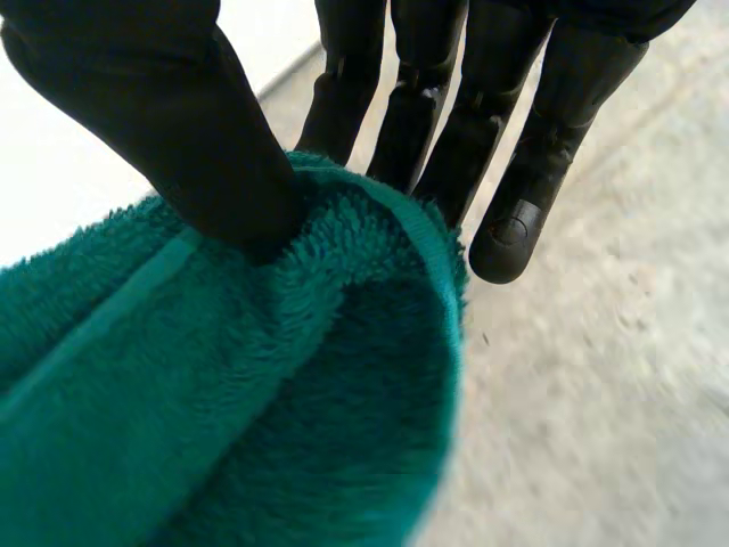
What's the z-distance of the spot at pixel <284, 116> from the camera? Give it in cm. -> 86.7
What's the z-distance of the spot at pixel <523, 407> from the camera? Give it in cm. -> 55.6
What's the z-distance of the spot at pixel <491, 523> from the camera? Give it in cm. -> 52.5
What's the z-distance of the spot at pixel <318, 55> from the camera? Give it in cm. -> 89.2
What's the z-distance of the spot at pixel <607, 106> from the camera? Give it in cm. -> 65.7
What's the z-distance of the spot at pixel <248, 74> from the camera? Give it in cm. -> 84.4
